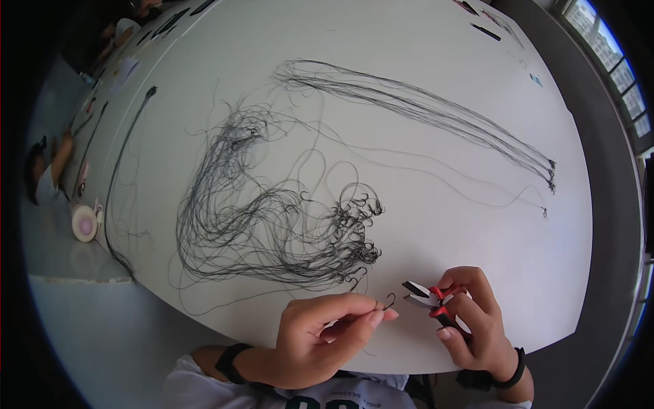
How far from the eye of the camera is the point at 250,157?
0.234 meters

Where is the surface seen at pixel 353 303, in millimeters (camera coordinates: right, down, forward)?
(8, 67, 133)

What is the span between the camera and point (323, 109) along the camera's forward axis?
0.804 feet

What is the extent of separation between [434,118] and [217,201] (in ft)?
0.980

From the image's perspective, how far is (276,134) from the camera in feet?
0.785

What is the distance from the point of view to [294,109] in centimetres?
24.7

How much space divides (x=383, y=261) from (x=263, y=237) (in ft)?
0.436

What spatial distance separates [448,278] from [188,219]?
0.309 meters

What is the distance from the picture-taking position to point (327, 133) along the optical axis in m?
0.240

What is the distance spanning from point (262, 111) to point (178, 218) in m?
0.186

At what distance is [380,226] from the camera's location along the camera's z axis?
22.0 cm

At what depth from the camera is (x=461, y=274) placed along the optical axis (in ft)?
0.525

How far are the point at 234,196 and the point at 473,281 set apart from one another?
0.878ft

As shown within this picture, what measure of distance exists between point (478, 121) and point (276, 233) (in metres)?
0.317

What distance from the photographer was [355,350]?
0.380 ft

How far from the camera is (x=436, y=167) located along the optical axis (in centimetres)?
23.0

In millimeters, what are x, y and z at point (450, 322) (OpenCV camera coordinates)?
(95, 101, 144)

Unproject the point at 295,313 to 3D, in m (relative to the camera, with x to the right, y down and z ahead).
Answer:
(-0.031, 0.072, 0.126)
